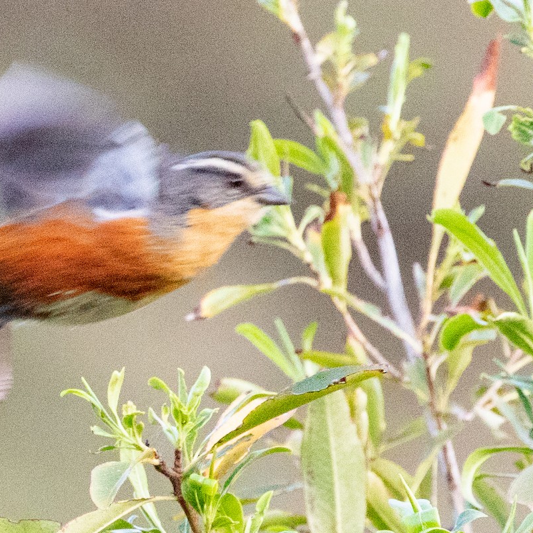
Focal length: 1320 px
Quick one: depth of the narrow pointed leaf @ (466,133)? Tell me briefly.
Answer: It's about 35.0 cm away.
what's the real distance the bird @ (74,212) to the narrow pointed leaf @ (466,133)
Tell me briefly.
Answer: About 11.0 cm apart.
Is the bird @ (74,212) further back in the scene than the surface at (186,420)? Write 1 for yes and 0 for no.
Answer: 1
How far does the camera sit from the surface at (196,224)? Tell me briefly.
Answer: Its depth is about 38.4 cm.
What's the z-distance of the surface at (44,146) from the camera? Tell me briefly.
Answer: Looks like 36.2 cm.
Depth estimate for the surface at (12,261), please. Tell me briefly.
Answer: Looks like 36.6 cm.
